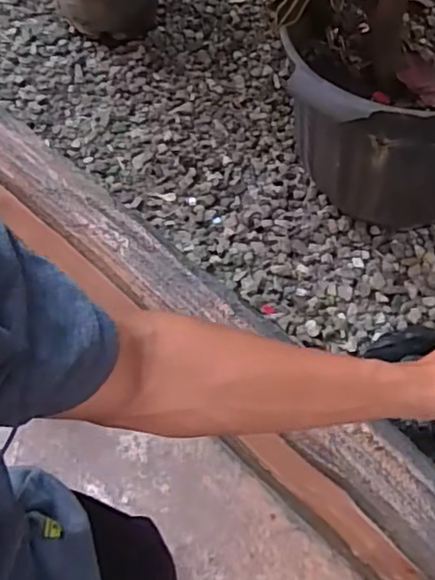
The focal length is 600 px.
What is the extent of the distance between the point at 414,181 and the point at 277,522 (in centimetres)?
65.4

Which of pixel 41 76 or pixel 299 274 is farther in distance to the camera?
pixel 41 76

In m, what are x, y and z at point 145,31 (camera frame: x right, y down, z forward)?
(-0.180, -0.644, 1.420)

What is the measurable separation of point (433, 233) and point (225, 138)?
0.498m

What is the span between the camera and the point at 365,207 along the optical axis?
1.044 m

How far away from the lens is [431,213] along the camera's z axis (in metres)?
1.061

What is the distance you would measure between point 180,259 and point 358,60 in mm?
479

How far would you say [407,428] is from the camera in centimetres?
92.2

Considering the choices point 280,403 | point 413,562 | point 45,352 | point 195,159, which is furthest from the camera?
point 195,159

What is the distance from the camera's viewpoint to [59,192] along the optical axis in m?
1.056

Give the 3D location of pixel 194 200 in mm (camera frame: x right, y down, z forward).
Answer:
(-46, -186, 1212)

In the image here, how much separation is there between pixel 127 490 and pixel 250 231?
0.526m

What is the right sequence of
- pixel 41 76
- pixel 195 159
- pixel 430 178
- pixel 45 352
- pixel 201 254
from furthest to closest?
pixel 41 76
pixel 195 159
pixel 201 254
pixel 430 178
pixel 45 352

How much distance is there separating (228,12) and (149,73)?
1.052 feet

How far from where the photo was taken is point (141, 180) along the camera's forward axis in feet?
4.084

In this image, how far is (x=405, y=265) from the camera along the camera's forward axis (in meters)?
1.094

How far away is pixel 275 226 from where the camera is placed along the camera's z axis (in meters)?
1.171

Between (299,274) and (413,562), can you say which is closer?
(413,562)

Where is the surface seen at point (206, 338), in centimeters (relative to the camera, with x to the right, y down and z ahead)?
(-0.7, 3.5, 46.1)

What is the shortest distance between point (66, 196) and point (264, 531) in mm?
690

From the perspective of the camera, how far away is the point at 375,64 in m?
1.025

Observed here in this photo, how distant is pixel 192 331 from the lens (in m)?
0.459
